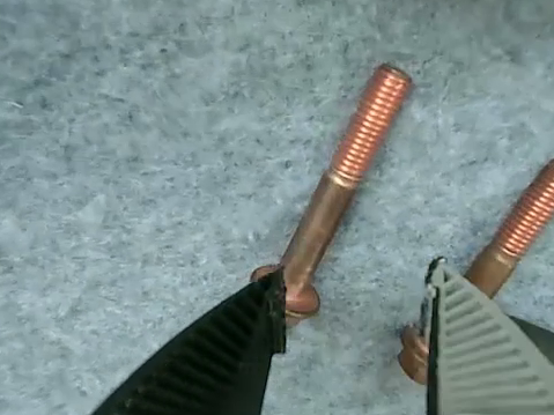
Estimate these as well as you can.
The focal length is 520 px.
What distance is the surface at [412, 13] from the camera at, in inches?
4.6 in
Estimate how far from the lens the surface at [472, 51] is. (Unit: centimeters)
11.9 cm
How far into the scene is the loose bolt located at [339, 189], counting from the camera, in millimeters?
129 mm
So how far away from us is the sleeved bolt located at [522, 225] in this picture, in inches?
5.3 in
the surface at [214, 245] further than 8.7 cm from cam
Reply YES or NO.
YES
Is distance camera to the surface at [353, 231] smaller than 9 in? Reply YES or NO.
YES
